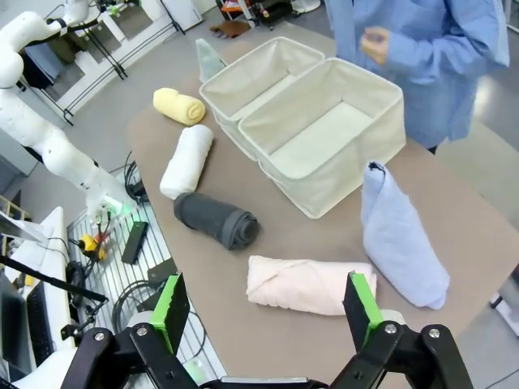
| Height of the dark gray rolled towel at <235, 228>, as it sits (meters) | 0.075 |
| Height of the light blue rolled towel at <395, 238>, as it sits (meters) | 0.185 |
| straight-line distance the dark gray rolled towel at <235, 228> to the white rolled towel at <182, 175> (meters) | 0.222 |
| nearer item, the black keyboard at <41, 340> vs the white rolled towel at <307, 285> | white rolled towel |
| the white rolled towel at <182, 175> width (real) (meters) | 0.084 |
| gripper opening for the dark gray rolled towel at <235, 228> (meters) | 0.075 |
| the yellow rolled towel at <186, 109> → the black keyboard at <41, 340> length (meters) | 0.959 |
